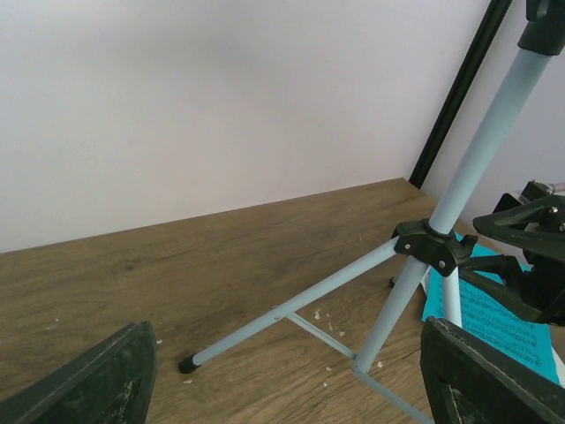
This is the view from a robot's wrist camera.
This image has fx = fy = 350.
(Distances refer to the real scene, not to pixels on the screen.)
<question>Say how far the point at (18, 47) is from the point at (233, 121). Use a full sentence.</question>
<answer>Between the point at (18, 47) and the point at (233, 121), the distance is 296 mm.</answer>
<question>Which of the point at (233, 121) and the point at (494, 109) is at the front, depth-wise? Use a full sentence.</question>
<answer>The point at (233, 121) and the point at (494, 109) differ in depth, and the closer of them is the point at (494, 109).</answer>
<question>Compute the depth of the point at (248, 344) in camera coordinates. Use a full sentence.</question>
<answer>From where the picture was taken, the point at (248, 344) is about 473 mm away.</answer>
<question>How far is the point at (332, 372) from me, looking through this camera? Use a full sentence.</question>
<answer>By my estimate, the point at (332, 372) is 463 mm from the camera.</answer>
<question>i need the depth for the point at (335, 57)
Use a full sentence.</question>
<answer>Relative to the camera, the point at (335, 57) sits at a depth of 617 mm.</answer>
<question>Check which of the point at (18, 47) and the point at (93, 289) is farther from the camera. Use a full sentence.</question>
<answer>Measured from the camera, the farther of the point at (18, 47) and the point at (93, 289) is the point at (93, 289).</answer>
